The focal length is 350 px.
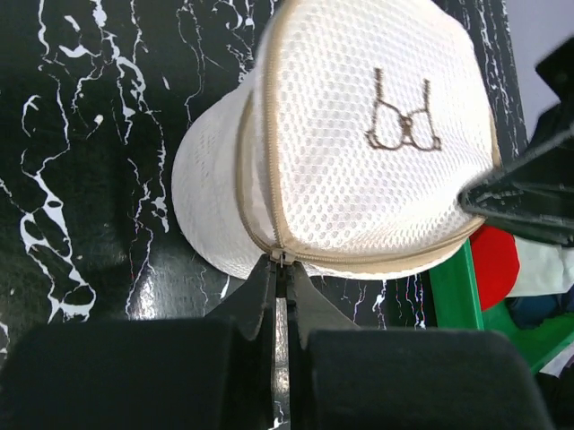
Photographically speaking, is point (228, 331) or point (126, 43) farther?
point (126, 43)

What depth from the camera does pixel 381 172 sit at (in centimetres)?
15.7

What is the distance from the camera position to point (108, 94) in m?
0.247

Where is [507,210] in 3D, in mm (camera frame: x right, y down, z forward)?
(130, -5, 206)

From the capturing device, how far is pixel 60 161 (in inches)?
8.91

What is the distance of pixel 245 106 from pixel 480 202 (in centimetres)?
14.8

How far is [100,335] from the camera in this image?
1.32 inches

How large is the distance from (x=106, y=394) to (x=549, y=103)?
2.834 feet

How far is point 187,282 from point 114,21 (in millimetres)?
201

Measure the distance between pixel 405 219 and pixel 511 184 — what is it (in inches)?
3.60

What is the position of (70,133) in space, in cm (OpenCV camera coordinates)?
(-14.6, -5.6, 23.1)

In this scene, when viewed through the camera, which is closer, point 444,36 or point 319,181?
point 319,181

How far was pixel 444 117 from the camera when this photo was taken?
18.8 cm

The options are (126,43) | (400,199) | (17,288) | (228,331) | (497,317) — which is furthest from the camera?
(497,317)

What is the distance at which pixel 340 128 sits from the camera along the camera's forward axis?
147mm

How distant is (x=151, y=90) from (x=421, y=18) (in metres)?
0.194

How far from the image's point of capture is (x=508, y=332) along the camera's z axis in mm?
515

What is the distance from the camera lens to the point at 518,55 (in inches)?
25.61

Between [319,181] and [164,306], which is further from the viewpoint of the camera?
[164,306]

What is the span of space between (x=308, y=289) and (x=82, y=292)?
0.191 metres

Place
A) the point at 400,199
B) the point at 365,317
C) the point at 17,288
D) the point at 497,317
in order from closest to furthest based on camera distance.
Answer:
1. the point at 400,199
2. the point at 17,288
3. the point at 365,317
4. the point at 497,317

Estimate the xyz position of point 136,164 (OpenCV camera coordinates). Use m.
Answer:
(-0.110, -0.039, 0.253)

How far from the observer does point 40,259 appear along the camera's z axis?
0.215 m
